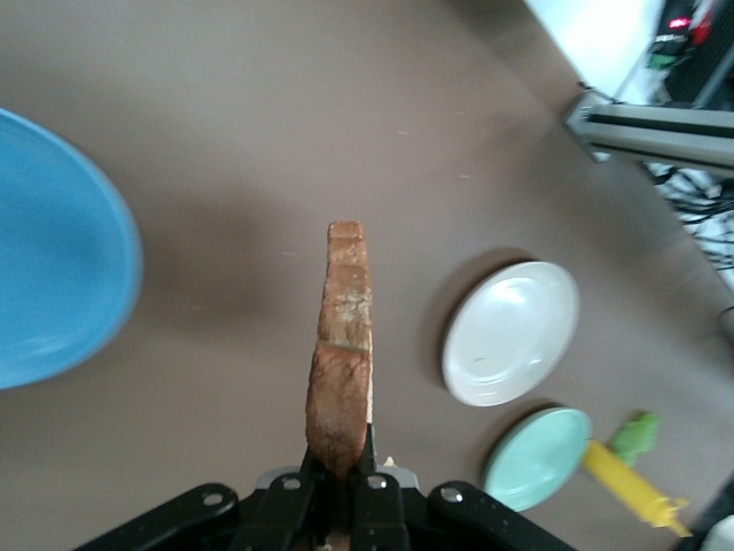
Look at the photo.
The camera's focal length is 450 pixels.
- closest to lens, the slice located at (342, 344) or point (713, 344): slice located at (342, 344)
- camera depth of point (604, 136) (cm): 45.4
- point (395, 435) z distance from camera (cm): 56.3
